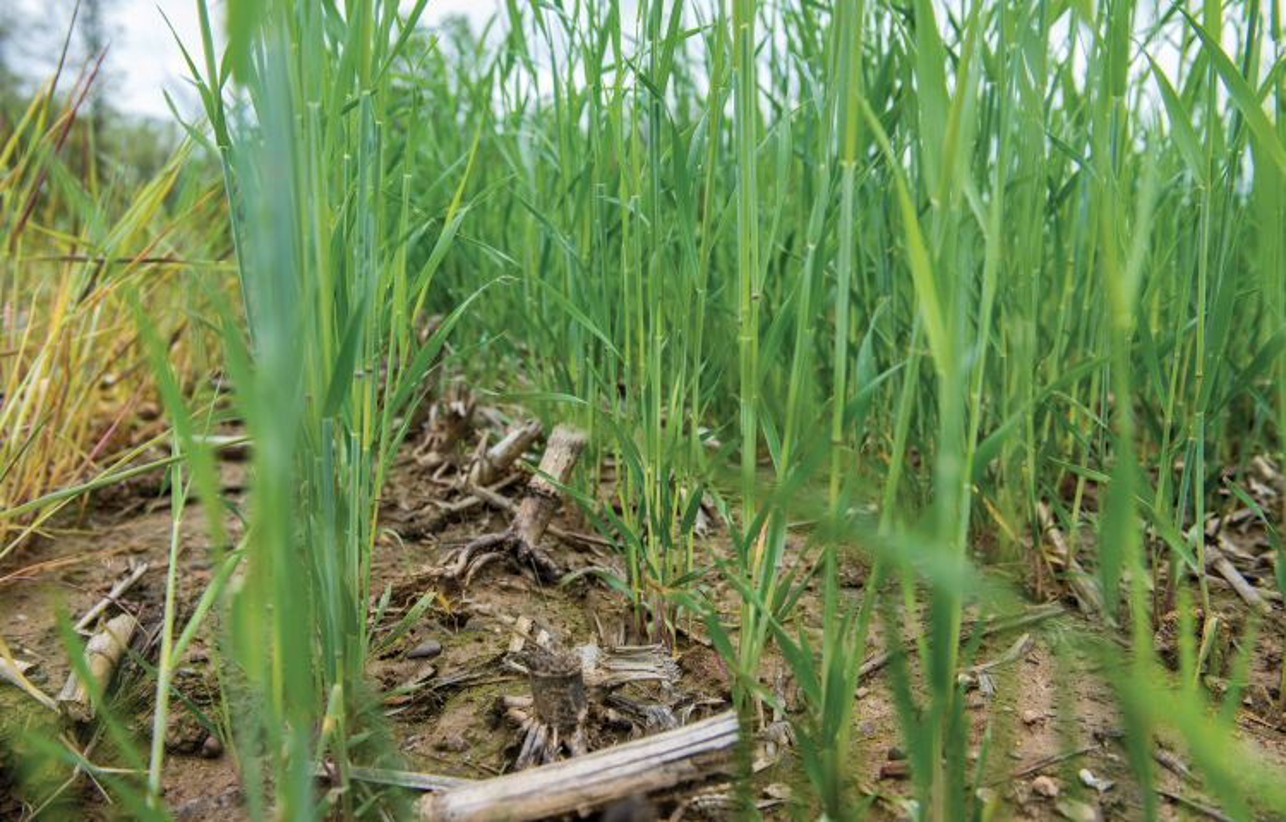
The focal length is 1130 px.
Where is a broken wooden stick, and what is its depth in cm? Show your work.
Location: (527, 515)
Endpoints: (467, 584), (583, 433)
Apparent size = √((583 - 467)² + (584 - 433)²) = 190 px
Real size ≈ 13.0 cm
Depth = focal length · real size / apparent size = 1130 · 13.0 / 190 = 77.3 cm
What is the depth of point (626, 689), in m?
0.62
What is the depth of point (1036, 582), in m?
0.74
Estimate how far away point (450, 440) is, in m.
0.98
